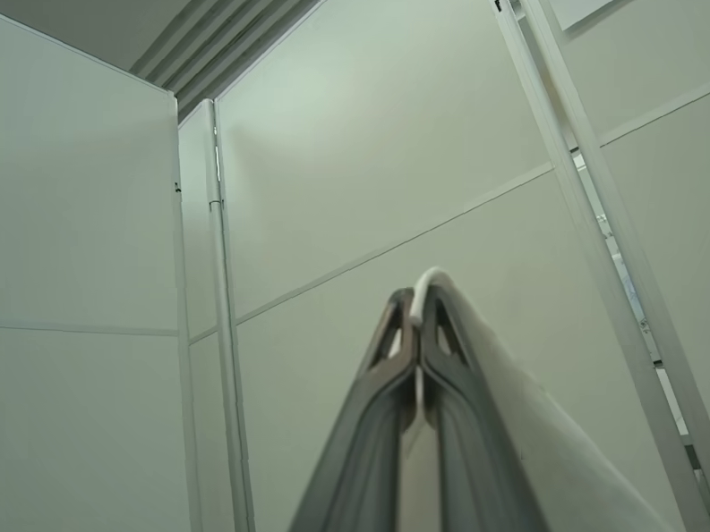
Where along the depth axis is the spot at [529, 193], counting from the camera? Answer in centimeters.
It's 63.3 cm away.

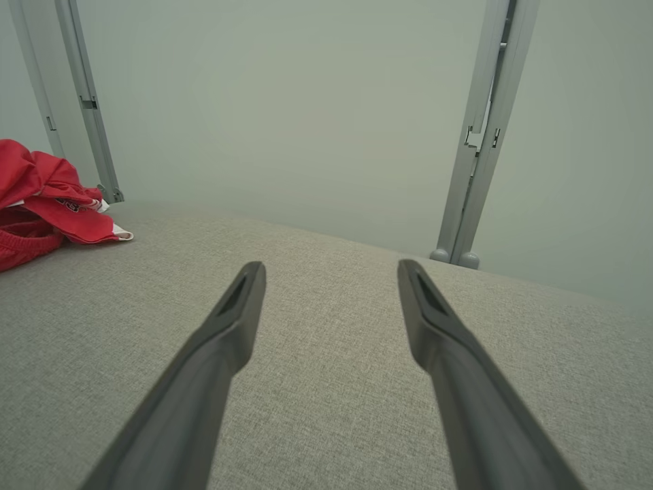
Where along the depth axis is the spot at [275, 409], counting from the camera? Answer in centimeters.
It's 23.2 cm away.

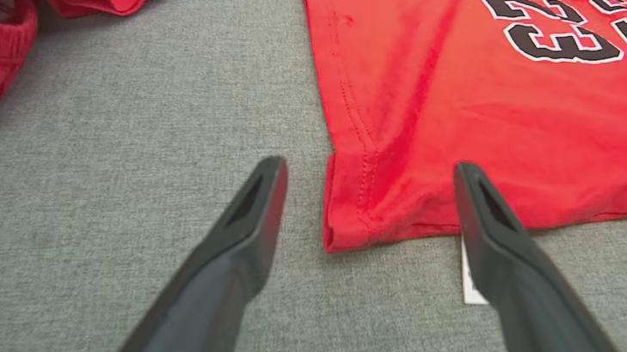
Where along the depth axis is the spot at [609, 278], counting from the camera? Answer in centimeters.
It's 16.5 cm away.

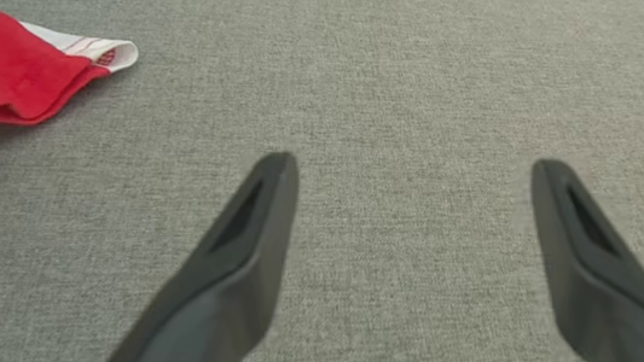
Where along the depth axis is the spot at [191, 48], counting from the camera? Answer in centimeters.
It's 26.5 cm away.

